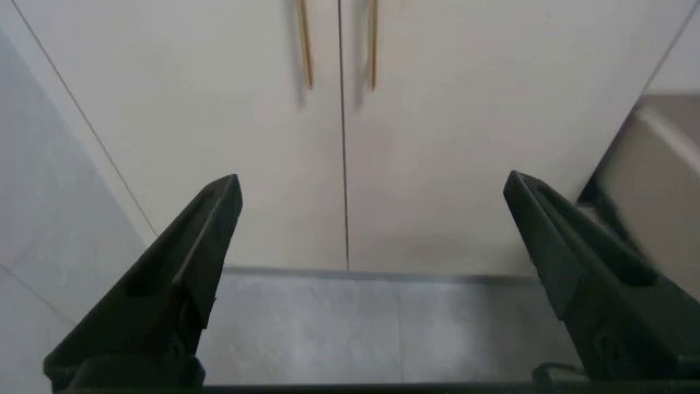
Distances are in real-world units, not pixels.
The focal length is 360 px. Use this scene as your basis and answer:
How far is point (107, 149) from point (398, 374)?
2.433 ft

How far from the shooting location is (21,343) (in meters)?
0.535

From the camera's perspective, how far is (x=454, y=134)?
56.9 cm

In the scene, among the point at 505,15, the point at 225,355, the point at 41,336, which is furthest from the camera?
the point at 225,355

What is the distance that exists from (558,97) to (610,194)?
208 mm

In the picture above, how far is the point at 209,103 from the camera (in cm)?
54.9

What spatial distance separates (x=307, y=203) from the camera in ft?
2.294

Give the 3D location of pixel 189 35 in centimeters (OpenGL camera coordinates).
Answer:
(-21.5, 22.6, -47.6)

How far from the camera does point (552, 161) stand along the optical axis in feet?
1.962

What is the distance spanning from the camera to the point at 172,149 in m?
0.616

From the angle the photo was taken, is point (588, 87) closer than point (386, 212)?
Yes

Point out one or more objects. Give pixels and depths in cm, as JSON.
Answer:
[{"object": "cupboard doors", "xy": [459, 142], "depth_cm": 58.1}]

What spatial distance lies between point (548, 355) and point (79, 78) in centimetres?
106.1

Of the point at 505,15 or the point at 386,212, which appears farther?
the point at 386,212

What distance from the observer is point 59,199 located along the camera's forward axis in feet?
1.927

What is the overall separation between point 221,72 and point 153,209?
367 mm

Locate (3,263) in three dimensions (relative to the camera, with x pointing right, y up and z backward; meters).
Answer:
(-0.495, -0.084, -0.505)

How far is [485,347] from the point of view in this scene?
0.842 meters
